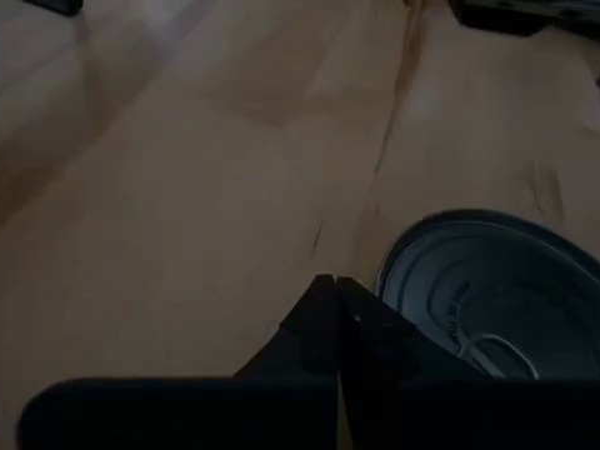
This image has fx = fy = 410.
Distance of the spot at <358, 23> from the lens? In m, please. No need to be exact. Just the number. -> 0.28
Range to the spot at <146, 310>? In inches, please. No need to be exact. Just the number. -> 5
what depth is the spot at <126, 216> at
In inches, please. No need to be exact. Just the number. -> 6
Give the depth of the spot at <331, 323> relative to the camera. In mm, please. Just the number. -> 77
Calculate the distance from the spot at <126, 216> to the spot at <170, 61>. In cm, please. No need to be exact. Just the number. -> 11
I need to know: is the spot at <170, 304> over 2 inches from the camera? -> Yes
